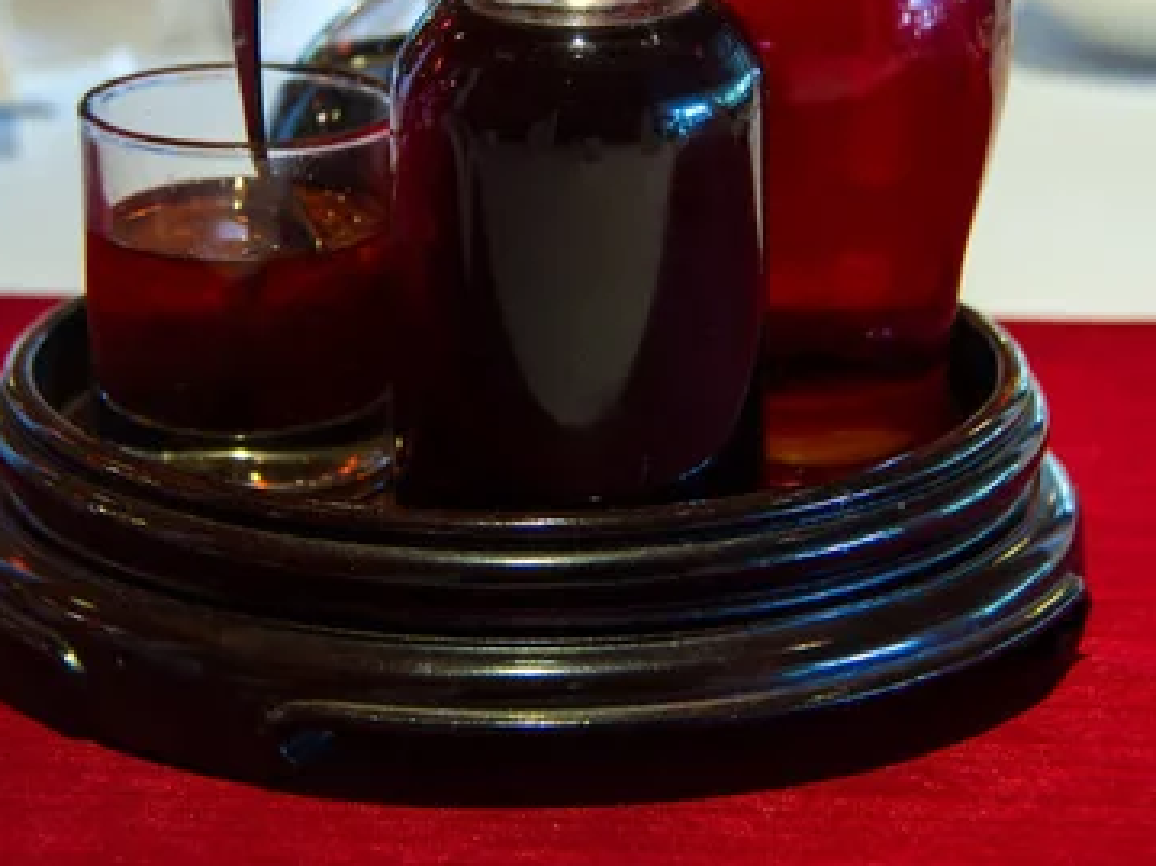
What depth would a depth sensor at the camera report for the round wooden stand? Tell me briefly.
613 mm.
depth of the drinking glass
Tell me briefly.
Somewhere near 653 mm.
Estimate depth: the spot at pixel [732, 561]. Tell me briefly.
617 mm or so.
